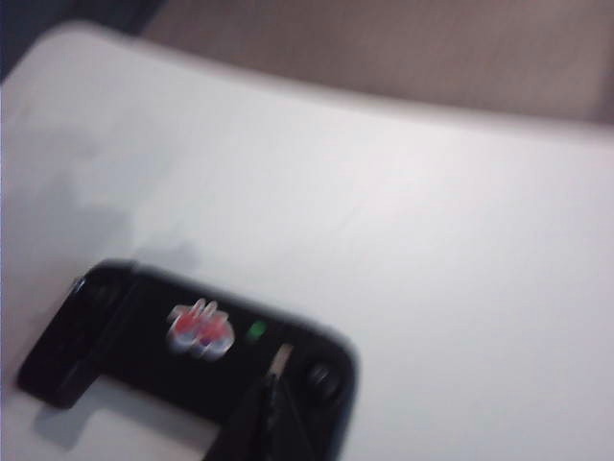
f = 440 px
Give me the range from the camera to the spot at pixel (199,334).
0.287 metres
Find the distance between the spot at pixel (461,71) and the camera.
1.337 metres
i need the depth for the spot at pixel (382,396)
0.284 metres
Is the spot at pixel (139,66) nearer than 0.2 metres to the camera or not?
no
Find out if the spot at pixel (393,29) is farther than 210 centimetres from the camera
no
